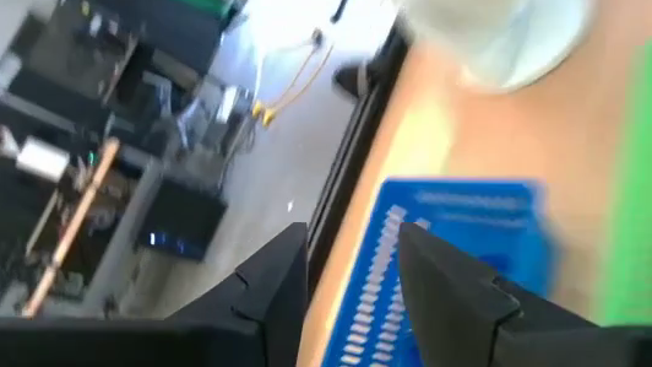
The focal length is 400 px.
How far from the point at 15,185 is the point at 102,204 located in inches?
25.58

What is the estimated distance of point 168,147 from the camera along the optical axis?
3.15 meters

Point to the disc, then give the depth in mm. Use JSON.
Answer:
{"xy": [558, 19], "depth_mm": 282}

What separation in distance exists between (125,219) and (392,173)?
2.82 m

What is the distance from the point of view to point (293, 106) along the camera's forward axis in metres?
2.58

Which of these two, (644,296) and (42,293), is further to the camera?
(42,293)

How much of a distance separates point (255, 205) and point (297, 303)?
2.40 m

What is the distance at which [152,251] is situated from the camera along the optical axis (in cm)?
258.3

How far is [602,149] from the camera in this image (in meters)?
0.24

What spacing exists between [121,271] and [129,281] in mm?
101

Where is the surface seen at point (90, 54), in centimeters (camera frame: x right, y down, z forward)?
(-182.5, -99.5, 296.5)

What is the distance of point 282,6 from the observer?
3514 millimetres

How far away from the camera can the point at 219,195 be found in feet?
9.51

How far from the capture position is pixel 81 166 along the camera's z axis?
2.80 meters

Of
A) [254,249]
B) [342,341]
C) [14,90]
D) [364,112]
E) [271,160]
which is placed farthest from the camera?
[14,90]

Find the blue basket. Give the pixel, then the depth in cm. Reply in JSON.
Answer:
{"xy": [478, 220], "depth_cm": 26.7}

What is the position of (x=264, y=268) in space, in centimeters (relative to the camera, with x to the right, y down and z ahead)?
(-1.2, 1.6, 7.6)

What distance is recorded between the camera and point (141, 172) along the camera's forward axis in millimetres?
2778

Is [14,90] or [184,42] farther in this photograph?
[184,42]
